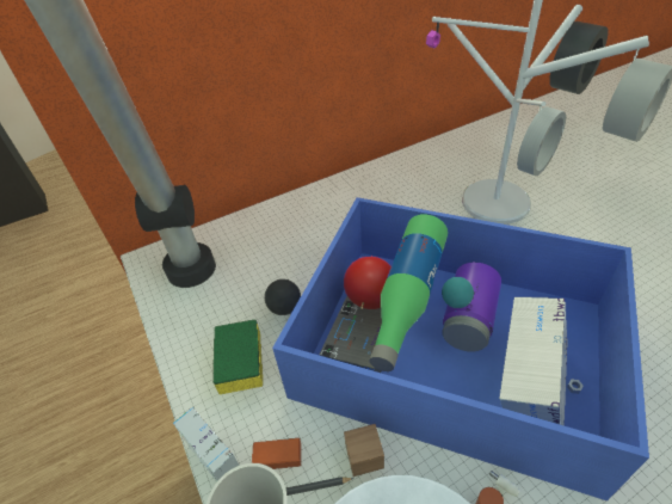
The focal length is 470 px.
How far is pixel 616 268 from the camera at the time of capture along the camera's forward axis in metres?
0.650

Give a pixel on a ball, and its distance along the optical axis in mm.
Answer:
[457, 292], 613 mm

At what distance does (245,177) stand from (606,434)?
733mm

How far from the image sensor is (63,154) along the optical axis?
0.750 metres

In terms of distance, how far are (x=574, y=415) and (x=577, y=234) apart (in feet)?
1.178

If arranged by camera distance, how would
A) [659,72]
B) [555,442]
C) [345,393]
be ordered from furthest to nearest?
[659,72] → [345,393] → [555,442]

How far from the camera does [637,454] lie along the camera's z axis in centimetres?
43.7

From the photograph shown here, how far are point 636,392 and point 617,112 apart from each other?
390 mm

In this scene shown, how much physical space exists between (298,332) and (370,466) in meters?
0.182

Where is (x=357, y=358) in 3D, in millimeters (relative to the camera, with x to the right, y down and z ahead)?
(29, 143, 624)

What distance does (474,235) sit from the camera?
70.6cm

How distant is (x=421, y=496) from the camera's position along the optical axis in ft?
1.715

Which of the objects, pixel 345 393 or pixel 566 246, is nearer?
pixel 345 393

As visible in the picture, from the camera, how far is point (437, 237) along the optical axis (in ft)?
2.105

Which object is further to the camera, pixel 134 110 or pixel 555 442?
pixel 134 110

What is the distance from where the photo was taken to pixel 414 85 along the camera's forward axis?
3.309 feet

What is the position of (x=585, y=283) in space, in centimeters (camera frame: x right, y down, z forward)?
(37.4, 4.8, 68.9)

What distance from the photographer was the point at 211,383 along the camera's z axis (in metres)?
0.665

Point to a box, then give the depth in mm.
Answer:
(536,360), 542 mm
